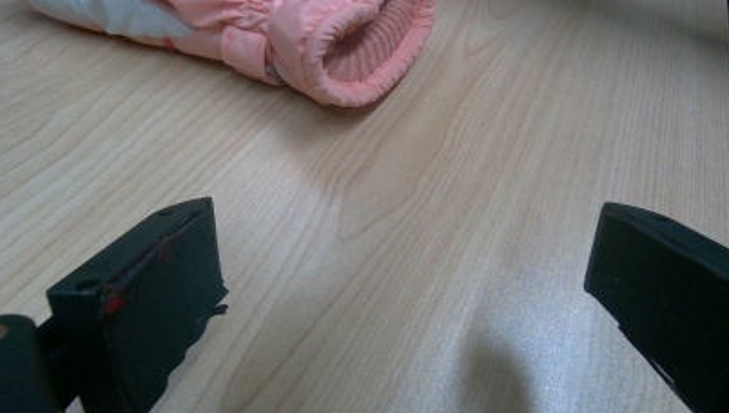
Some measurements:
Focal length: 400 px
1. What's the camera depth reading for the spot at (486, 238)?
~13.4 centimetres
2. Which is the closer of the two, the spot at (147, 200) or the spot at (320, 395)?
the spot at (320, 395)
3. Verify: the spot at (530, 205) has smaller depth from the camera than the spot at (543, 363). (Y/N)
N
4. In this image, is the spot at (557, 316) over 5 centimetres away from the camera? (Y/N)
Y
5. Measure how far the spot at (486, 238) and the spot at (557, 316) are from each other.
~3.2 centimetres
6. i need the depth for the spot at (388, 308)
~11.7 centimetres
